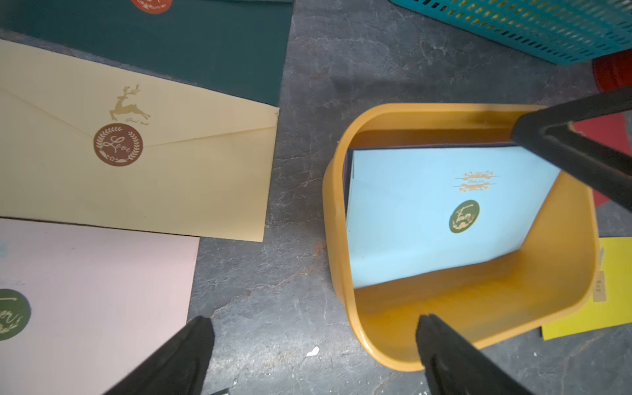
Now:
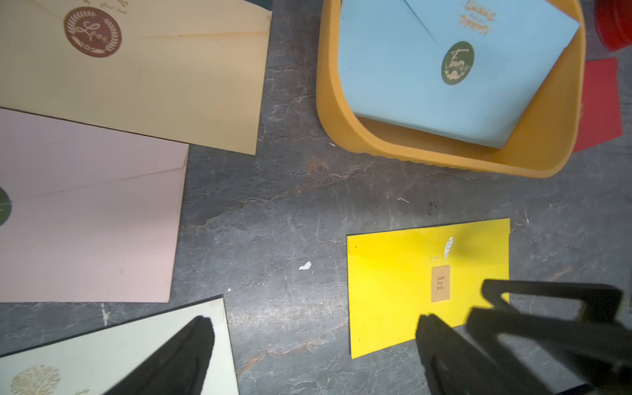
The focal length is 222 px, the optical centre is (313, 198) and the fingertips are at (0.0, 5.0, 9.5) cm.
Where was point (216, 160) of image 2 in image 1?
[225, 250]
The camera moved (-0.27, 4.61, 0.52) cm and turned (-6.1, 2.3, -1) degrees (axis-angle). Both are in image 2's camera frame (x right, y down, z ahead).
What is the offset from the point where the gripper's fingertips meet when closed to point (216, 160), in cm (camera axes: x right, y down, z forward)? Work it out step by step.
Match in image 1: (225, 250)
Lens distortion: small, but non-square pixels can throw off triangulation
Depth ≈ 17.0 cm
Right of the camera ≈ -7.5 cm
Down from the camera ≈ -2.7 cm
From the fingertips = (right, down, depth) - fingertips = (-7.5, -2.7, 17.0) - (0.0, 5.0, 9.5) = (-7.5, -7.7, 7.5) cm
Would closing now pinch that exact spot? no
